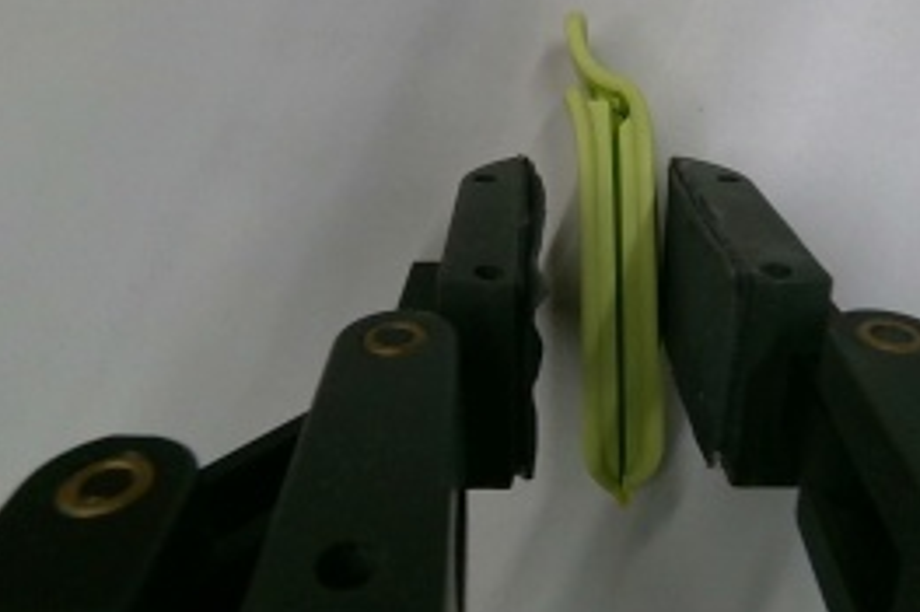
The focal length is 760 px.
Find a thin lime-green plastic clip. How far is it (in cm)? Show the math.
Pixel: (613, 292)
Opposite edges: (608, 70), (630, 496)
Size in the image = √((630 − 608)² + (496 − 70)²) = 427 px
Real size ≈ 5.8 cm
Distance from the camera = focal length × real size ÷ size in the image = 760 × 5.8 ÷ 427 = 10.3 cm
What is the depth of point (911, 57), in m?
0.114
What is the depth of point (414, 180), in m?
0.120
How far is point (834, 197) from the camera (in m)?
0.112
